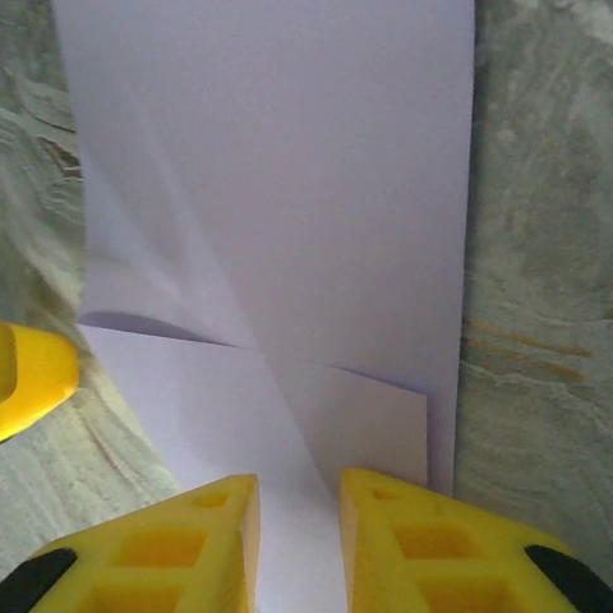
> Is the paper at (275,147) positioned less than 200 millimetres from the arm's fingertips?
Yes
